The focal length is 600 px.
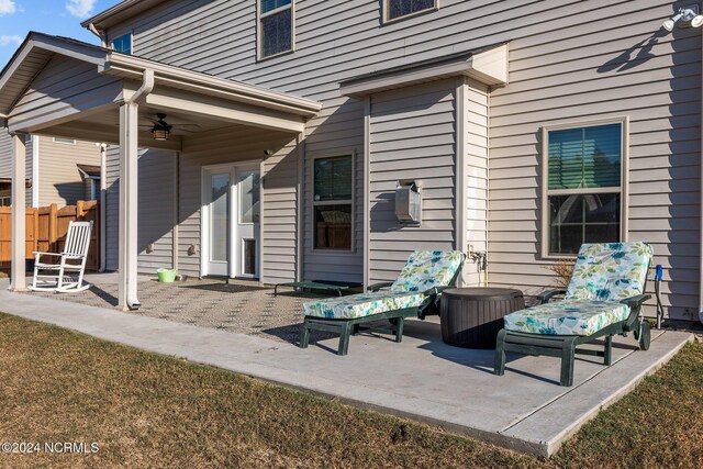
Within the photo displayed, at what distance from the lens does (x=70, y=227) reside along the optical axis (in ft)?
32.8

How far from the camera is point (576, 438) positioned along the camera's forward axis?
127 inches

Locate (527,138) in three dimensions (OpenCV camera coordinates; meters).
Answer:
(2.13, -1.15, 7.28)

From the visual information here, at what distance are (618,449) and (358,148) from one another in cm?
645

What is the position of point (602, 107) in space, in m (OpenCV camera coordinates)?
(2.79, -1.42, 6.70)

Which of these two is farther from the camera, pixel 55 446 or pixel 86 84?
pixel 86 84

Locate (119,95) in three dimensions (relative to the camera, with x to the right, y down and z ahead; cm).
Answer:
(-288, -173, 749)

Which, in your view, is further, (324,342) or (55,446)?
(324,342)

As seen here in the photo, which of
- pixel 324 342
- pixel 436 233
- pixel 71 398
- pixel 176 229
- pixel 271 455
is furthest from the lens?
pixel 176 229

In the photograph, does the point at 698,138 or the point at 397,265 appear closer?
the point at 698,138

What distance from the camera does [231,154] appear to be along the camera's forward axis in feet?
36.0

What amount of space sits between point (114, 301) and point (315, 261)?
9.85 feet

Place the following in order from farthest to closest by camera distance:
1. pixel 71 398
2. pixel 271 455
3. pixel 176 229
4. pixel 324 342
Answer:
pixel 176 229 > pixel 324 342 > pixel 71 398 > pixel 271 455

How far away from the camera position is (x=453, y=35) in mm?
8039

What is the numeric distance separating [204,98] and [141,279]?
16.4 feet

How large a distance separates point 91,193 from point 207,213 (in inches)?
439

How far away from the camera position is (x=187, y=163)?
11.9m

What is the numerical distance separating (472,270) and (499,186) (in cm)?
112

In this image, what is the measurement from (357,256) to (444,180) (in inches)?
86.6

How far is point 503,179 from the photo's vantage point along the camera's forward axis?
24.5ft

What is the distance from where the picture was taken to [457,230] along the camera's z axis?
7.10 meters

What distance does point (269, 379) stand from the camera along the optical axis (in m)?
4.38

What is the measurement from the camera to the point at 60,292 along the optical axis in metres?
9.48
